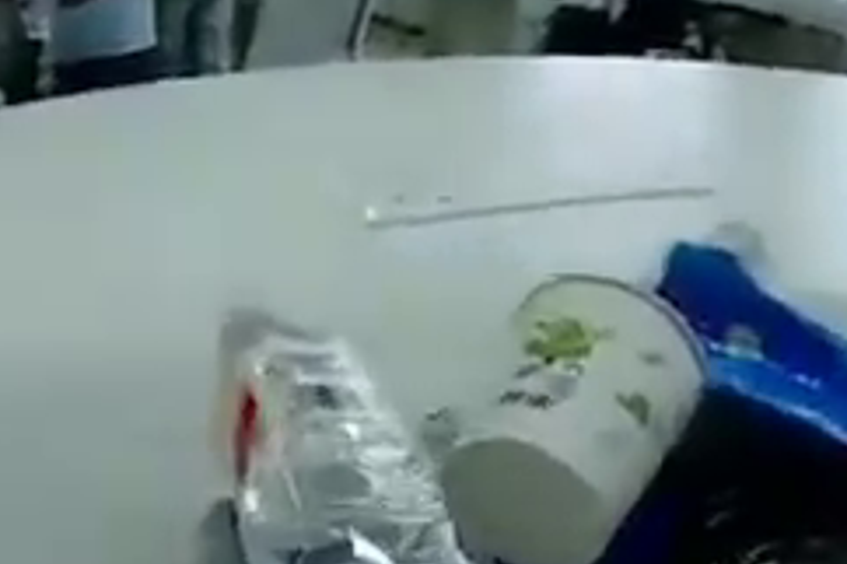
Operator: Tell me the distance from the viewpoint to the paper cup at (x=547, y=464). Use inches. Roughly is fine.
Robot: 8 inches
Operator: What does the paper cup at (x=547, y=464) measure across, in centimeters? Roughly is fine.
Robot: 5 centimeters
